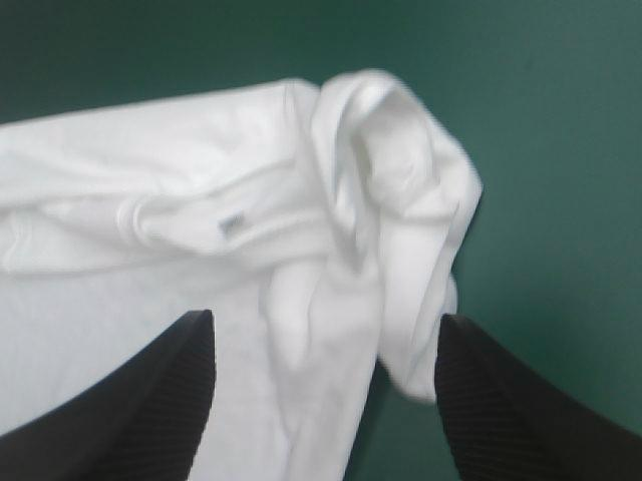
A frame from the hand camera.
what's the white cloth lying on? it's lying on a dark green surface.
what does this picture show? it shows a wrinkled white cloth on a dark green surface, seen from between two dark gripper fingers.
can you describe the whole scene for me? a crumpled piece of white fabric is lying on a plain dark green surface, with folds and wrinkles all over it. two dark, blurry gripper fingers poke in from the bottom left and bottom right. there's nothing else obvious in view.
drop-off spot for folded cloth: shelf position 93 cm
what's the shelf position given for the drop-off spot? 93 cm
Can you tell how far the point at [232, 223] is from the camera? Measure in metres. Depth: 0.30 metres.
